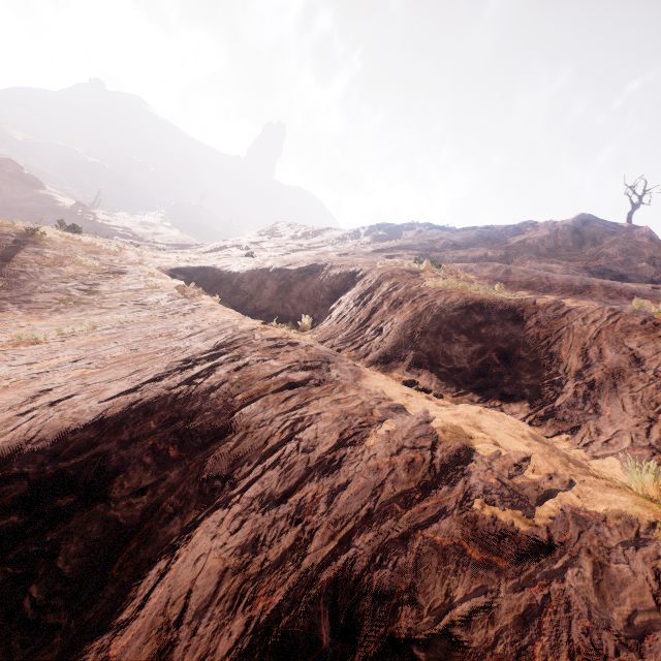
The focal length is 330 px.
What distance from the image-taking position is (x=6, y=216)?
50.4 meters

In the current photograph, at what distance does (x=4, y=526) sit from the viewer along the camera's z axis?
3.23 meters

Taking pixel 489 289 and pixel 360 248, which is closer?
pixel 489 289

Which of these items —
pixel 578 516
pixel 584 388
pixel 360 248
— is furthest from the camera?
pixel 360 248

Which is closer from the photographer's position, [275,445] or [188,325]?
[275,445]

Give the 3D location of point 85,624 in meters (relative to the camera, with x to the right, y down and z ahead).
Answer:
(-1.93, 2.31, 2.60)

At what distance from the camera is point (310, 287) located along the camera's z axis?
14008 mm

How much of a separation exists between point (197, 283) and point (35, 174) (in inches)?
3362

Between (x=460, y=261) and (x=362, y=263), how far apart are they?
461 inches

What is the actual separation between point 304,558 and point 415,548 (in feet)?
2.62

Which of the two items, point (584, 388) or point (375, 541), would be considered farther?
point (584, 388)

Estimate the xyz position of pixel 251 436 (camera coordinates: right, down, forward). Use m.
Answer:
(-0.85, 1.14, 3.57)

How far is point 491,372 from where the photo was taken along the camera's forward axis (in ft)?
23.6

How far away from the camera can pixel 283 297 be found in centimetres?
1423

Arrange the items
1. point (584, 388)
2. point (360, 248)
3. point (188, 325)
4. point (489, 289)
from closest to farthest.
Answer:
point (584, 388)
point (188, 325)
point (489, 289)
point (360, 248)

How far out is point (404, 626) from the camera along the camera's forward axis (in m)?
1.97

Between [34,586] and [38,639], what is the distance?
473mm

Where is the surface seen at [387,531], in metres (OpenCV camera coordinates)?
(0.41, 1.45, 2.39)

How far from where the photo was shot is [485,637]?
1.87m

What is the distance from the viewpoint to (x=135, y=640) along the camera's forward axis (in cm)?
240

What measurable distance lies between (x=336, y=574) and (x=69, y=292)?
13.0 m

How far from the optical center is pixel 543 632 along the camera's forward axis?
1.84 meters

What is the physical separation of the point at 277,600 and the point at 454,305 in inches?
302
